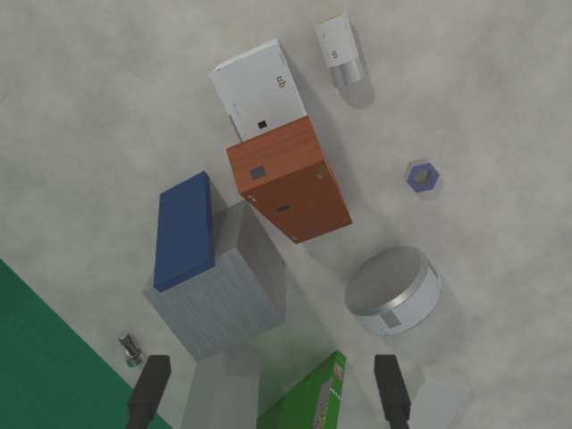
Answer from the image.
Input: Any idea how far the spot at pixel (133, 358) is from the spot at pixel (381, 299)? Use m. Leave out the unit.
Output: 0.271
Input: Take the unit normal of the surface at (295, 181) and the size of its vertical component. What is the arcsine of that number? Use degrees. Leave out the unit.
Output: 43
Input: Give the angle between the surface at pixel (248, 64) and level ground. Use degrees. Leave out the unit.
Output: 0
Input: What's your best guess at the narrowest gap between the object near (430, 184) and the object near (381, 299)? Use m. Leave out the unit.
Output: 0.050
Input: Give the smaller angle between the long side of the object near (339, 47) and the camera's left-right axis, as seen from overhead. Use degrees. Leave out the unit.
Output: 70
